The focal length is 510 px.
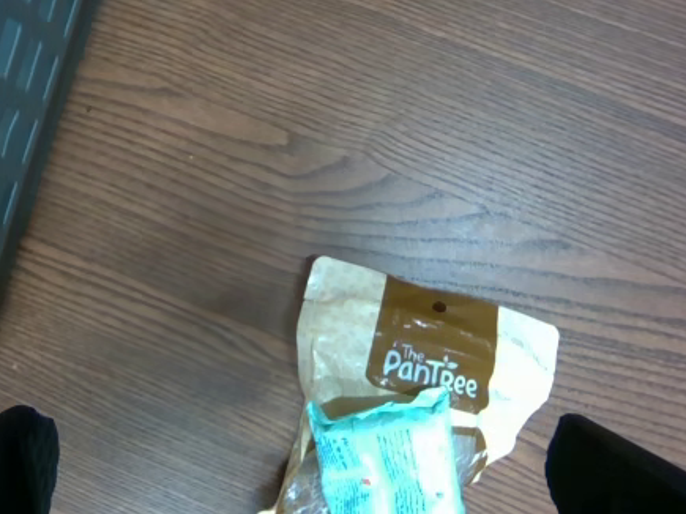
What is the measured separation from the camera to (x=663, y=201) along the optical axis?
33.2 cm

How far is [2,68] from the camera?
0.21 metres

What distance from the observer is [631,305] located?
33.3 centimetres

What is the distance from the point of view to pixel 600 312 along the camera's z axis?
13.07 inches

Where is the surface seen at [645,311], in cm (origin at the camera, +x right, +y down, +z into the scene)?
(18.6, 3.4, 33.3)

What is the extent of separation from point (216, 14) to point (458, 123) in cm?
16.5

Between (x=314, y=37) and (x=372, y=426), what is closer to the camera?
(x=372, y=426)

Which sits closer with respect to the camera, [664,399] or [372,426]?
[372,426]

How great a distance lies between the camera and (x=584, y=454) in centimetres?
8.9

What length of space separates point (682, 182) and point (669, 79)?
2.48 inches

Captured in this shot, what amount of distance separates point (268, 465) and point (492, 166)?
23.5 cm

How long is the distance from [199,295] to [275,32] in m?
0.17

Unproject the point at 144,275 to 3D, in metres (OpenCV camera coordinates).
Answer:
(-0.127, 0.012, 0.316)

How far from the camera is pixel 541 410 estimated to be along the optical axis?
33.2cm

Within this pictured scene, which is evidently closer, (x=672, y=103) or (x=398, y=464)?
(x=398, y=464)

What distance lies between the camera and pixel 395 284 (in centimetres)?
30.6

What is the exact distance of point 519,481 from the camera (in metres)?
0.33

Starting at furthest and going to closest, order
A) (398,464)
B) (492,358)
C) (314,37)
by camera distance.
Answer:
(314,37) → (492,358) → (398,464)

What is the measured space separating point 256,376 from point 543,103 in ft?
0.81

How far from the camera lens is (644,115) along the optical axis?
330mm

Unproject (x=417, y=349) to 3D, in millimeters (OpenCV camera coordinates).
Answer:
(40, 51, 288)

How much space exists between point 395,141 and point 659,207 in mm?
168

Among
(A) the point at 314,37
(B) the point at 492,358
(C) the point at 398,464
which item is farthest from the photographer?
(A) the point at 314,37
